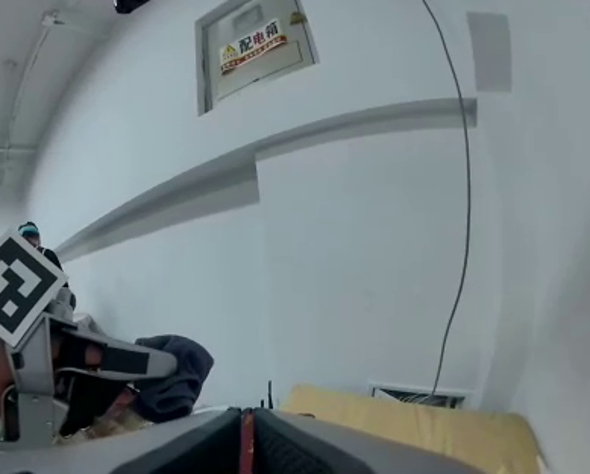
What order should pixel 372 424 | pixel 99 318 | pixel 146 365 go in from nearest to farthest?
pixel 146 365 → pixel 372 424 → pixel 99 318

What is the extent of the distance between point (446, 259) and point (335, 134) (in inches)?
17.78

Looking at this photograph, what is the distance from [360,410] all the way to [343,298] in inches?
12.47

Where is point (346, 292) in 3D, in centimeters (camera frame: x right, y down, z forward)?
(15.6, 15.9, 67.3)

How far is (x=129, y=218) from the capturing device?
3.978ft

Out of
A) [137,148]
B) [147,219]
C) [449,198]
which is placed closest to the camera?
[449,198]

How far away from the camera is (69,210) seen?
1376 mm

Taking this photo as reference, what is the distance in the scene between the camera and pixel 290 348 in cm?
73.4

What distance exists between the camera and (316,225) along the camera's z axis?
706 mm

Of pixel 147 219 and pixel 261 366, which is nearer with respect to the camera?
pixel 261 366

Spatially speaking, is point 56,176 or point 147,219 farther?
point 56,176

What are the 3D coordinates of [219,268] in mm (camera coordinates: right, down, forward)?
(-328, 129, 956)

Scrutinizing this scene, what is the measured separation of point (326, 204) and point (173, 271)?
844 mm

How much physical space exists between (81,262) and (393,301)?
2.441 meters

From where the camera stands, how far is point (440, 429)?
362 millimetres

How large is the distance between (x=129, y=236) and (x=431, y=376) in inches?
64.37

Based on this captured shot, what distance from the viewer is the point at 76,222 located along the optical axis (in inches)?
51.42

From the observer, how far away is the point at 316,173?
706mm

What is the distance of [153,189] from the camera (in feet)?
3.073

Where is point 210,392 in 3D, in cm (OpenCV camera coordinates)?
(-45.0, 85.0, 100.7)

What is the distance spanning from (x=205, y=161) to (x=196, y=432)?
0.863 m

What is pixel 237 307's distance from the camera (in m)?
0.922

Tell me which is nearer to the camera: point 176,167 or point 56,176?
point 176,167
